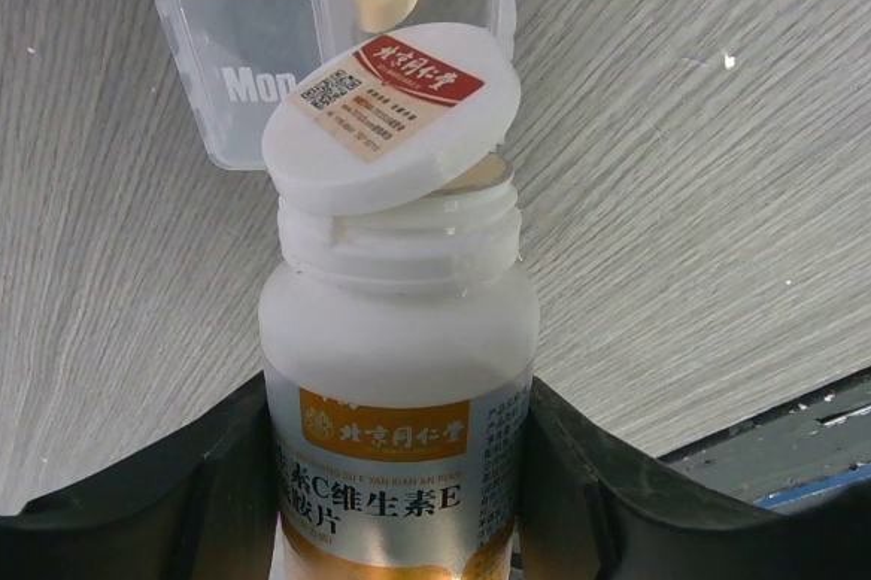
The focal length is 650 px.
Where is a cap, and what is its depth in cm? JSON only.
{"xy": [400, 114], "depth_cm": 8.9}
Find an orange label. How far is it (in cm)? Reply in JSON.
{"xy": [361, 431], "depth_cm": 10.0}
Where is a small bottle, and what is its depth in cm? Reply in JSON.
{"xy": [400, 303], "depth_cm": 9.5}
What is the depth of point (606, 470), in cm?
8.5
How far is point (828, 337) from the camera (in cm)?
19.8
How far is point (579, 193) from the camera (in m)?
0.16
